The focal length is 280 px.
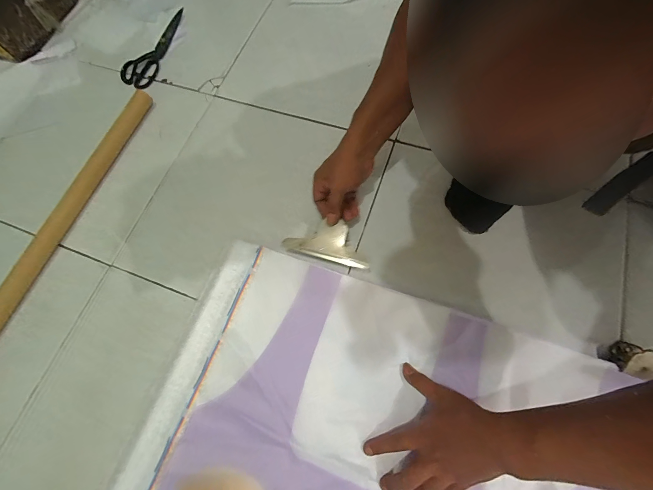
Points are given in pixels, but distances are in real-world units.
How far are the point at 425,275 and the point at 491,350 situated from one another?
136 mm

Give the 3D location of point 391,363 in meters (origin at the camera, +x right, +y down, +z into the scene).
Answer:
(0.094, 0.171, 0.400)

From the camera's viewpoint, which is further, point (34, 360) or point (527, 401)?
point (34, 360)

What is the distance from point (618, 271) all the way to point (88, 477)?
0.825m

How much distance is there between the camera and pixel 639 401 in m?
0.226

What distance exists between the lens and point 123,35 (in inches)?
25.39

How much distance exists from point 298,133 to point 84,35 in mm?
599

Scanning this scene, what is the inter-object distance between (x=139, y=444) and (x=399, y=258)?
45.9cm

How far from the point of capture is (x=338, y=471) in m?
0.362

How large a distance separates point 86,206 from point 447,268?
646 mm

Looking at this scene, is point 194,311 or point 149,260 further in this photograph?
point 149,260

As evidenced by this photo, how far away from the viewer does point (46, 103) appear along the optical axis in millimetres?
594

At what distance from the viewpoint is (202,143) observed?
0.542 m

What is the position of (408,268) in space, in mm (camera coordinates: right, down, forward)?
(134, 38, 450)

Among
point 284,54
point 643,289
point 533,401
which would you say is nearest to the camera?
point 533,401

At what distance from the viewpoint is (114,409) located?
40.0cm

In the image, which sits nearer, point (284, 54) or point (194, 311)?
point (194, 311)

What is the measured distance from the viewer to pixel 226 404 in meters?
0.394

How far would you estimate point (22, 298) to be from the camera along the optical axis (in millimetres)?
465

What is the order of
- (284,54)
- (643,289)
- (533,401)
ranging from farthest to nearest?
(284,54), (643,289), (533,401)

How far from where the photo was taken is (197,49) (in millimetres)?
637

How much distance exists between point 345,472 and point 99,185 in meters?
0.625

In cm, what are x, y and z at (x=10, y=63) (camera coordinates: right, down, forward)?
(-71.8, -41.2, 62.8)
